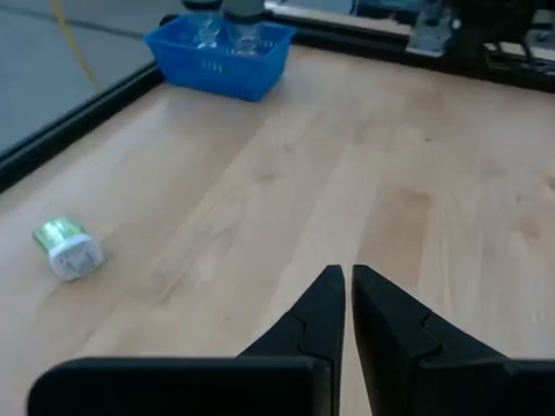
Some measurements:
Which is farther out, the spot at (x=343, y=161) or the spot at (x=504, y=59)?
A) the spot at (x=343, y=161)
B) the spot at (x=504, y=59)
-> B)
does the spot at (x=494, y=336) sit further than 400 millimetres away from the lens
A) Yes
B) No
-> B)
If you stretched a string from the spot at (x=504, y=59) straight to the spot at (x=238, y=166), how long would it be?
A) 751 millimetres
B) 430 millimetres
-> B)
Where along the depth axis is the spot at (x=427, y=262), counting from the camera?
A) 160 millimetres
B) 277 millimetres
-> B)
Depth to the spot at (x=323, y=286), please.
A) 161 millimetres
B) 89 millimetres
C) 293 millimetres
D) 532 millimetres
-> B)
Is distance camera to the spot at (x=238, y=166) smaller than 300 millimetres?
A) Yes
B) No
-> B)
